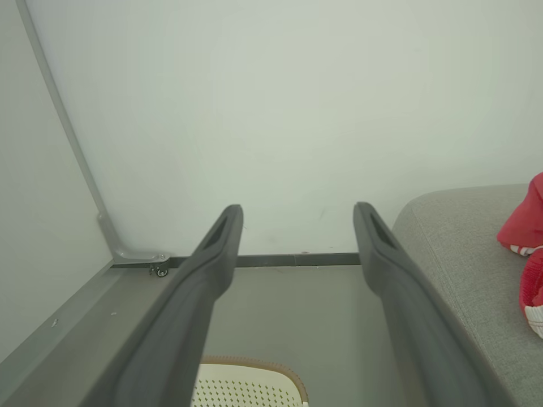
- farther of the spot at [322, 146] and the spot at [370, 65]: the spot at [322, 146]
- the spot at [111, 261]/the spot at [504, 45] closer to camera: the spot at [504, 45]
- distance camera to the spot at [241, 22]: 0.723 m
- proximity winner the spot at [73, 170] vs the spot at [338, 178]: the spot at [338, 178]
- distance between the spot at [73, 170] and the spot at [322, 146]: 0.830 m
